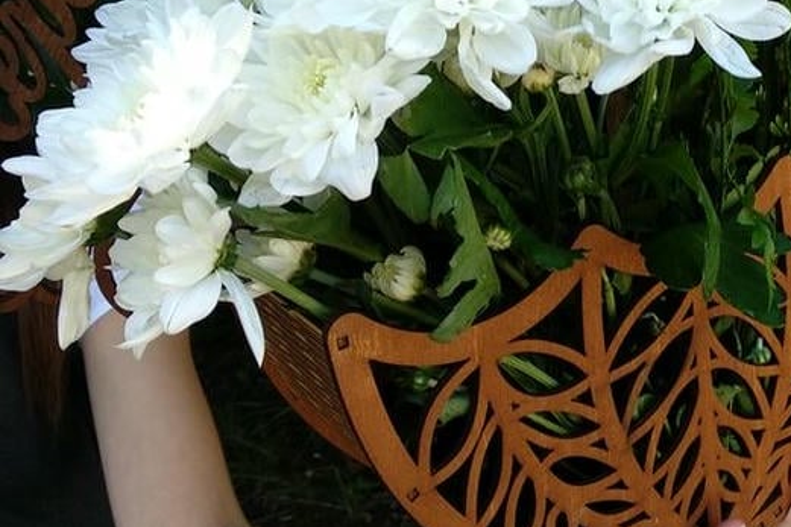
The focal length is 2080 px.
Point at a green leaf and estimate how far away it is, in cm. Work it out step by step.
Position in the image: (463, 257)
Edges: (456, 161), (468, 325)
Span in the image = √((468 − 456)² + (325 − 161)²) = 164 px
Actual span ≈ 7.1 cm
Depth = focal length × actual span ÷ span in the image = 2080 × 7.1 ÷ 164 = 90.0 cm
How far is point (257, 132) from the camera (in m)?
0.851
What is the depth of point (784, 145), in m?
0.989
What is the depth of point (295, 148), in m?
0.841
